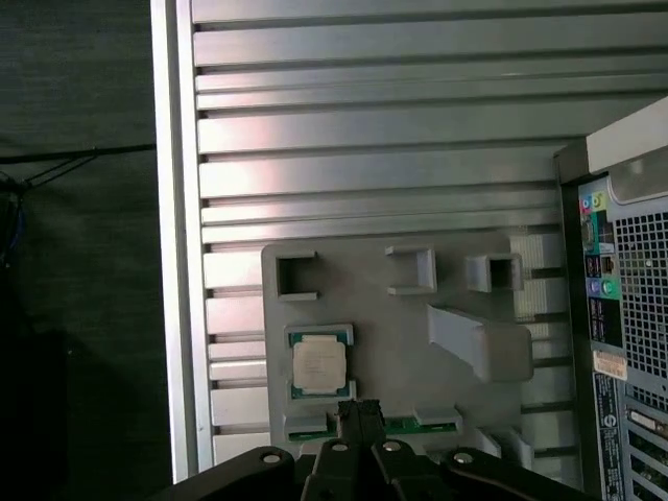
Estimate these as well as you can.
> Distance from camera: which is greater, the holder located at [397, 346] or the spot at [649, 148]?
The holder located at [397, 346].
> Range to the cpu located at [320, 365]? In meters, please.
Looks like 0.341 m.
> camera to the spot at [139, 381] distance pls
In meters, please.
It's about 1.175 m away.
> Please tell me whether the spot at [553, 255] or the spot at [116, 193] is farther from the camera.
The spot at [116, 193], I'd say.
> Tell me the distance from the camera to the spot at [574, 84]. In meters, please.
That's 0.375 m.
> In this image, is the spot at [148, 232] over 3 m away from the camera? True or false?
False
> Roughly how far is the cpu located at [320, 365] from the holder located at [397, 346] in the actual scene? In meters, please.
They're about 0.069 m apart.
